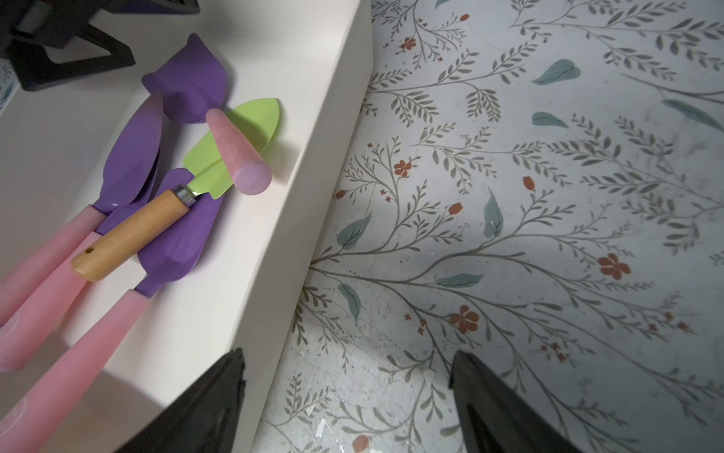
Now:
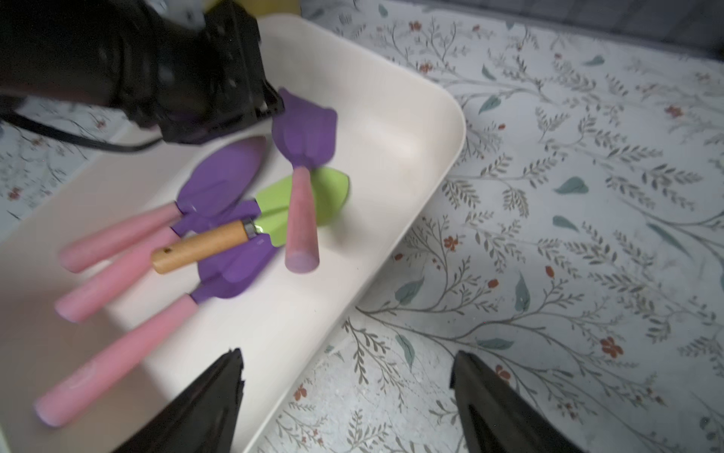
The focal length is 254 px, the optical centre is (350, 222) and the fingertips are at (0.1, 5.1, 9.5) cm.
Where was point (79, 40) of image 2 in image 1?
out of view
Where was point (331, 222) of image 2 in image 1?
[267, 160]
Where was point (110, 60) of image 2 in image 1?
out of view
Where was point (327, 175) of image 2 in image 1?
[247, 111]
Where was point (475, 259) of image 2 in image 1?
[433, 183]
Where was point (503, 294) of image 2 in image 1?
[469, 219]
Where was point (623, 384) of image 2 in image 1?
[631, 312]
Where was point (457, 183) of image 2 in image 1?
[409, 96]
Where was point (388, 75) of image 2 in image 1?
out of view
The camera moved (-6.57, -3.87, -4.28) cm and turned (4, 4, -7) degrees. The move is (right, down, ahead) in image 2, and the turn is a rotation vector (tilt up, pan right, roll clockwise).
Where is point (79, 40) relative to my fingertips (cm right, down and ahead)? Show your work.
In image 1: out of view, so can't triangulate
Depth: about 10.9 cm
Right of the camera: about -11.7 cm
Down from the camera: about -7.3 cm
From the fingertips = (right, down, depth) - fingertips = (-11.7, -7.3, 10.9) - (0.1, 5.1, 9.5) = (-11.8, -12.4, 1.4) cm
Would closing now pinch that exact spot? no
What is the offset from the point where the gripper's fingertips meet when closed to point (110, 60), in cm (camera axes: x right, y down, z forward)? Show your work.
In image 1: out of view, so can't triangulate
Depth: about 11.9 cm
Right of the camera: about -11.3 cm
Down from the camera: about -7.1 cm
From the fingertips = (right, down, depth) - fingertips = (-11.3, -7.1, 11.9) - (0.1, 5.1, 9.5) = (-11.4, -12.2, 2.4) cm
Would closing now pinch that exact spot? no
